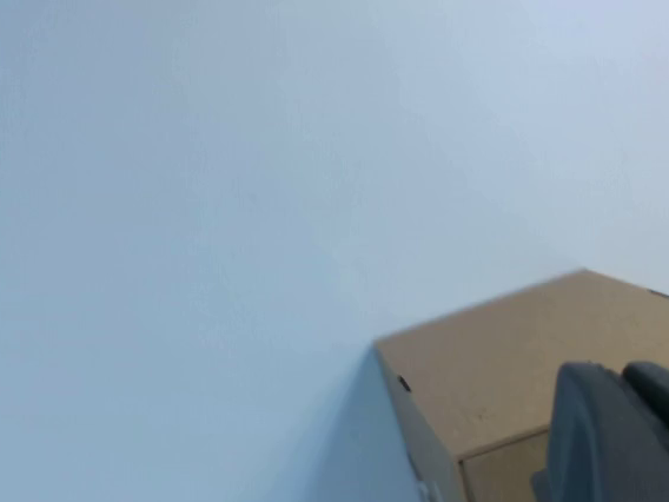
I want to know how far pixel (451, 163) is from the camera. 73.5 cm
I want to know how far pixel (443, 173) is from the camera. 73.6 cm
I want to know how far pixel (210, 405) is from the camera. 74.5 cm
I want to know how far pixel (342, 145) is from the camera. 71.7 cm
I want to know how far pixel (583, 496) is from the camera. 9.9 cm
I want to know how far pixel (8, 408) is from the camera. 72.2 cm
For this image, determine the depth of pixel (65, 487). 73.7 cm
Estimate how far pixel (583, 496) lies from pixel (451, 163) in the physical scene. 65.4 cm
